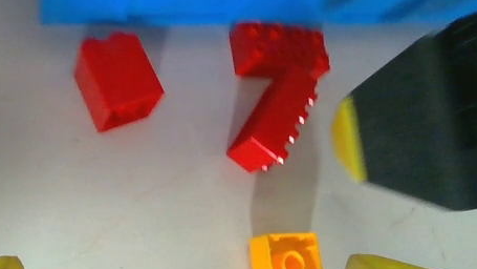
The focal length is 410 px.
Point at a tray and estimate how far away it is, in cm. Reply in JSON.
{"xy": [157, 0], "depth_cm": 23.2}
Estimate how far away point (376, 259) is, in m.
0.086
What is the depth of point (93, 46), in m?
0.208
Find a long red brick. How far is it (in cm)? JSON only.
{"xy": [274, 119], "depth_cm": 22.9}
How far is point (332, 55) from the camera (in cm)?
31.1
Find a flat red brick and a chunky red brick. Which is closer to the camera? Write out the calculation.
Flat red brick: at (279, 46), depth ≈ 26.6 cm
Chunky red brick: at (116, 80), depth ≈ 20.5 cm
Compare the depths: 20.5 < 26.6
Closer to the camera: chunky red brick
